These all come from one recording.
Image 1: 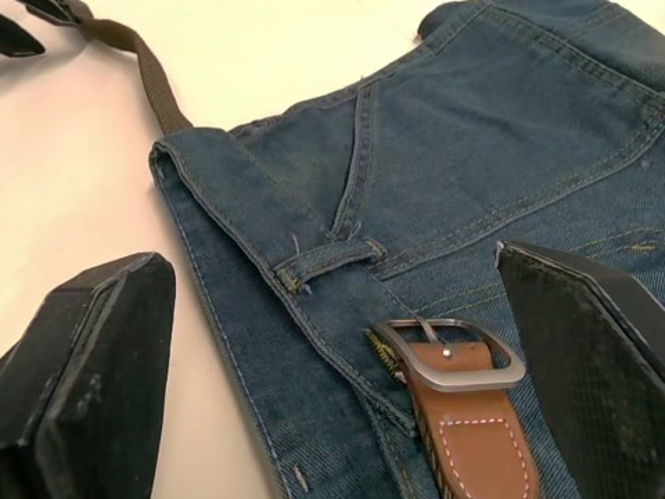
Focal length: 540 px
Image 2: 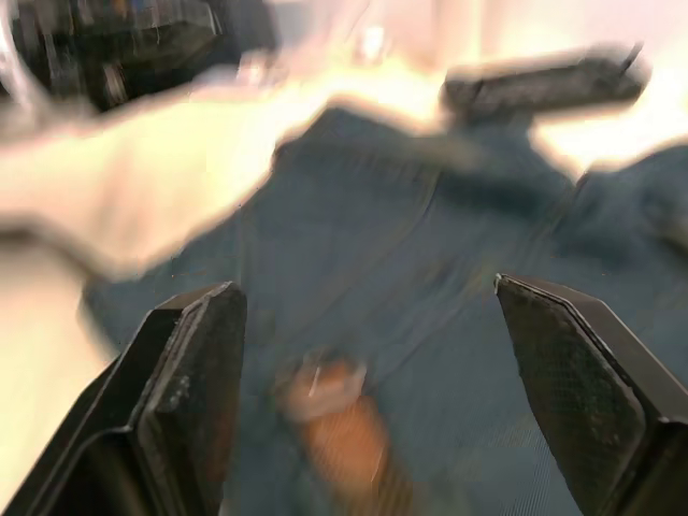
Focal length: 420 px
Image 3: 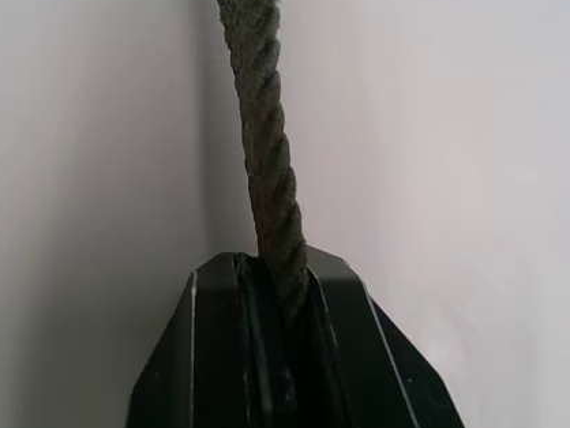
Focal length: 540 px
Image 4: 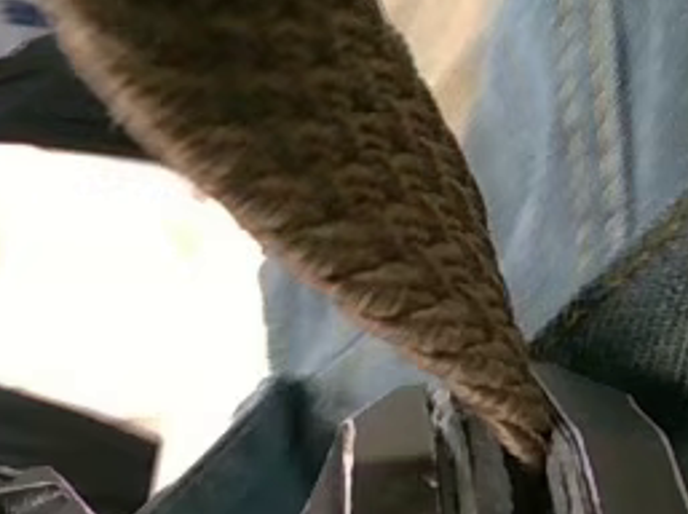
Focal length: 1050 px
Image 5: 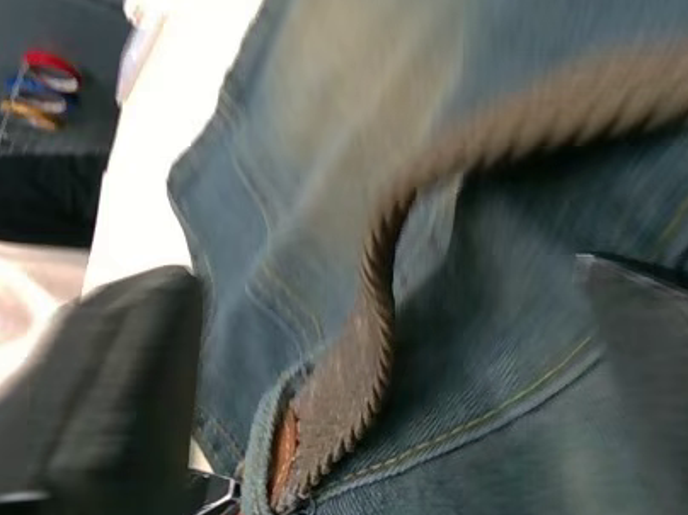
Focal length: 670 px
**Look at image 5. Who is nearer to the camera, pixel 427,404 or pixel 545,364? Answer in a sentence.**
Of pixel 427,404 and pixel 545,364, the lower depth value goes to pixel 545,364.

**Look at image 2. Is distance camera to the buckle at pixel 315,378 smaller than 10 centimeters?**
No.

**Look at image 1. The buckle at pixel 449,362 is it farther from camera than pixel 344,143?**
No.

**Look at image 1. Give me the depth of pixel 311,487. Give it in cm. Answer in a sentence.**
Measured from the camera, pixel 311,487 is 16.1 centimeters away.

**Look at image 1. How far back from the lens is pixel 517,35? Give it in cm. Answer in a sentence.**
From the lens, pixel 517,35 is about 36.3 centimeters away.

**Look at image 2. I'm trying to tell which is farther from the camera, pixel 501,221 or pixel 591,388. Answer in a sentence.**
Of pixel 501,221 and pixel 591,388, the one sitting further away is pixel 501,221.

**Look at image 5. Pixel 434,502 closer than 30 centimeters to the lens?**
Yes.

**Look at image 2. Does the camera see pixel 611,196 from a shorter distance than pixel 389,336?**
No.

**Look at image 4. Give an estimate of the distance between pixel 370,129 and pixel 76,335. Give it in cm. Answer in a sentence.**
Measured point to point, pixel 370,129 and pixel 76,335 are 87.5 centimeters apart.

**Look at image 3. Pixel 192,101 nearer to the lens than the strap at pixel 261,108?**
No.

